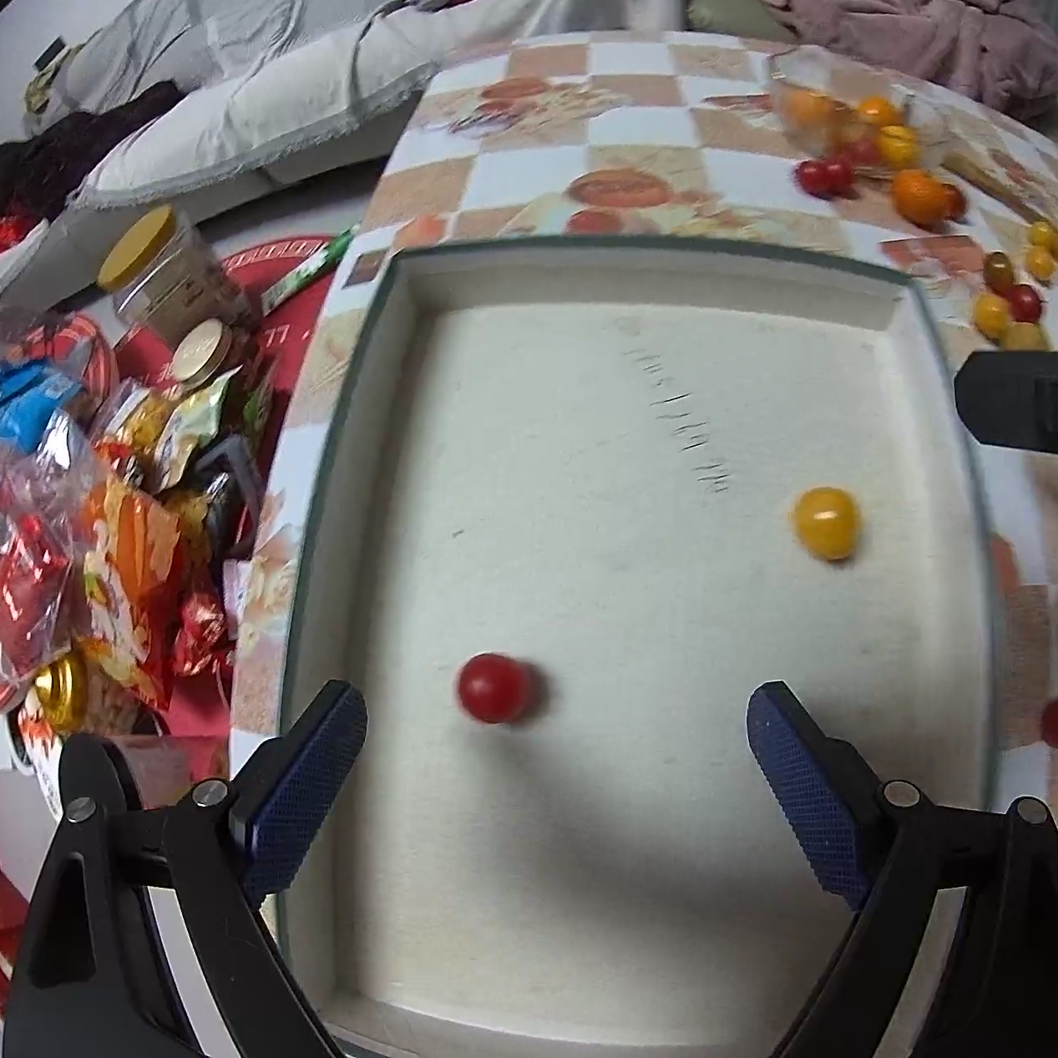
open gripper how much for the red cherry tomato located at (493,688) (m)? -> About 0.021m.
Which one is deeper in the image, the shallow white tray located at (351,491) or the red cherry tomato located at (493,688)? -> The shallow white tray.
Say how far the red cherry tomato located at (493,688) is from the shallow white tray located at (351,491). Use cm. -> About 8.2cm.
